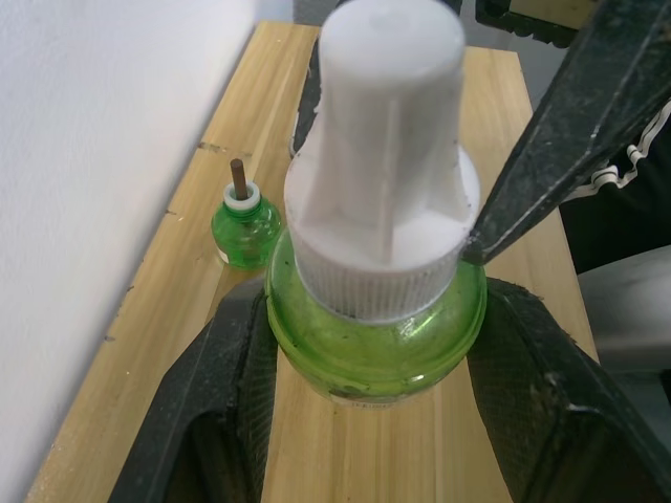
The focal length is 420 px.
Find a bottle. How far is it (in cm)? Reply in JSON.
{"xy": [245, 225], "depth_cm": 23.9}
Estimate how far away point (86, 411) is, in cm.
20.6
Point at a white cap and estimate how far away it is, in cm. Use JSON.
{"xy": [364, 230], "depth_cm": 5.6}
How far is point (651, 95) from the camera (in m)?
0.06
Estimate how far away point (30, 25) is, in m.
0.16
